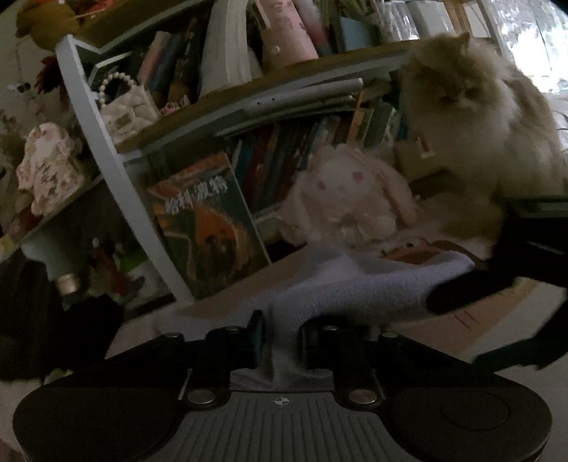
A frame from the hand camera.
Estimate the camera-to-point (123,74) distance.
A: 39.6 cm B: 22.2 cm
A
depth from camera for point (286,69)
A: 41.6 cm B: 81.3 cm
A
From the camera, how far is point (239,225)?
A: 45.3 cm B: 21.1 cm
A
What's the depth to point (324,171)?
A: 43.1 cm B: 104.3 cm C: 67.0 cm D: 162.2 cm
A
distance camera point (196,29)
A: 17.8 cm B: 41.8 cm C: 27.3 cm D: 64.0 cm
B
